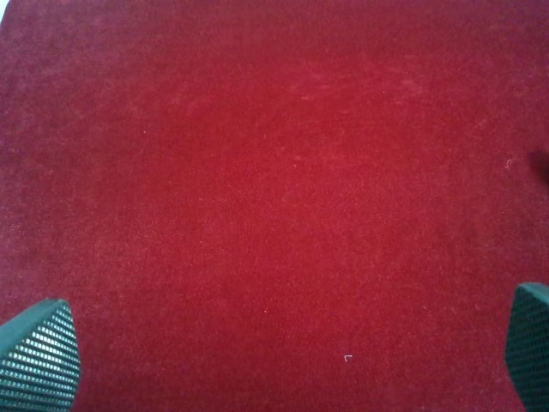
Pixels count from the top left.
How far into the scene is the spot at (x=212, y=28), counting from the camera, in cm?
About 54.8 cm.
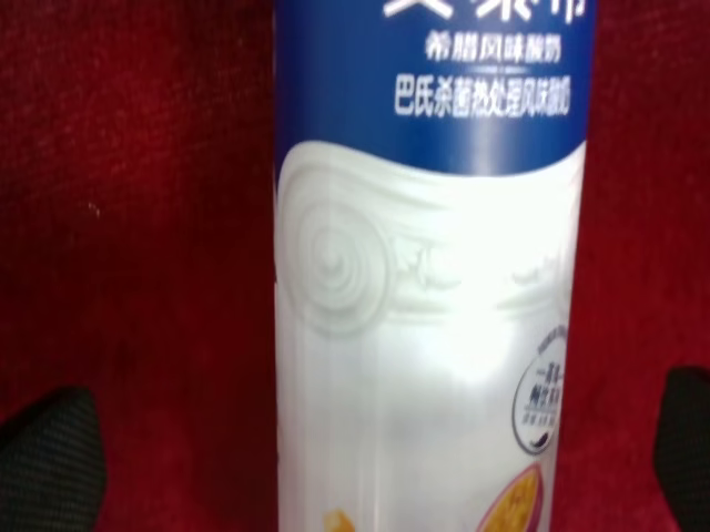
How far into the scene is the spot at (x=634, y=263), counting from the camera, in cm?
About 13.8 cm.
